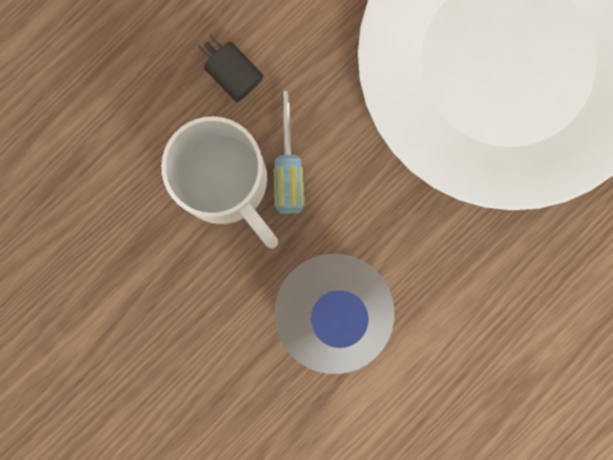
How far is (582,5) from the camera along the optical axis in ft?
2.739

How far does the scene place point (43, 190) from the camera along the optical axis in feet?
2.733

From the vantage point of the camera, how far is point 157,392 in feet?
2.701

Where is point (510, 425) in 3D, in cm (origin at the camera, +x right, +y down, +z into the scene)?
(16.5, 15.8, 82.1)

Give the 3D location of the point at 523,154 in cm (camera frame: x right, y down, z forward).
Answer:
(17.7, -6.1, 82.7)

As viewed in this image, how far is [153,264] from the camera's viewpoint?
829 millimetres

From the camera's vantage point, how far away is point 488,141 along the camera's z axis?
2.723ft

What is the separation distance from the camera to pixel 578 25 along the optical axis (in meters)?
0.835

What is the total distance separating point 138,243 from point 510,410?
33.3 centimetres

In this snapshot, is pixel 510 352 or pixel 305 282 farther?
pixel 510 352

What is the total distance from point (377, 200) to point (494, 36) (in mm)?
166

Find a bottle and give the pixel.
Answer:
[334,313]

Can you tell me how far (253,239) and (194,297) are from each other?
0.067 metres

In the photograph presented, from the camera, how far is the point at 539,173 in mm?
820

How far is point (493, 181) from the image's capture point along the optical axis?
81.8 centimetres

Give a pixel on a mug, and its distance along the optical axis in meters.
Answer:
(217,173), 0.829 meters

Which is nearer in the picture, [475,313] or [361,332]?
[361,332]

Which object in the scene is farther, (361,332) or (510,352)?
(510,352)

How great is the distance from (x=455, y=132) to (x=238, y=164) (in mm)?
180
